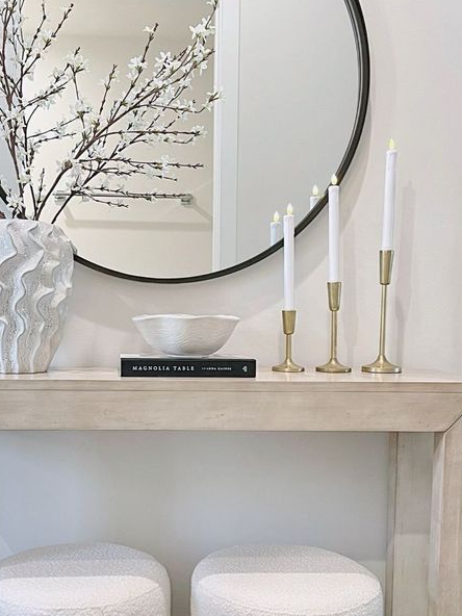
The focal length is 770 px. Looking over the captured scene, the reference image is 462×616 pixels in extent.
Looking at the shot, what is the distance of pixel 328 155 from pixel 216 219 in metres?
0.29

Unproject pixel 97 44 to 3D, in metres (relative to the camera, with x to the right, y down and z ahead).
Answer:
(-0.30, -0.58, 1.73)

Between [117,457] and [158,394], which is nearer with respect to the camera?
[158,394]

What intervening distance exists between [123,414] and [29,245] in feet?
1.19

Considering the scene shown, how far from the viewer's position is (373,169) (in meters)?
1.83

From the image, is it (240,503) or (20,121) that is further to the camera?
(240,503)

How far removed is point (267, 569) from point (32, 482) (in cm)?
61

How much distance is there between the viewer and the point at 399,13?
1.84 meters

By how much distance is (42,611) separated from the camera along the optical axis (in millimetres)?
1257

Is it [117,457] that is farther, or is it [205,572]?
[117,457]

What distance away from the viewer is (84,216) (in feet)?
5.63

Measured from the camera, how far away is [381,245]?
68.0 inches

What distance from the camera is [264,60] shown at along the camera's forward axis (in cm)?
180

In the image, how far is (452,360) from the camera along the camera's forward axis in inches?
72.6

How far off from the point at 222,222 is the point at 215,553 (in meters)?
0.73

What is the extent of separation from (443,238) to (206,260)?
560mm

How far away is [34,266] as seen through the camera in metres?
1.42

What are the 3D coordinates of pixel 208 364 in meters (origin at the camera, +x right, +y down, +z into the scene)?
(-0.04, 0.11, 1.45)

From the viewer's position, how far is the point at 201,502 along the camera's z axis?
5.79 feet

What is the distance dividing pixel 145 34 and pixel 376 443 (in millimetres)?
1071

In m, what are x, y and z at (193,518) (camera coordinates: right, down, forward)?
(-0.09, 0.49, 1.76)
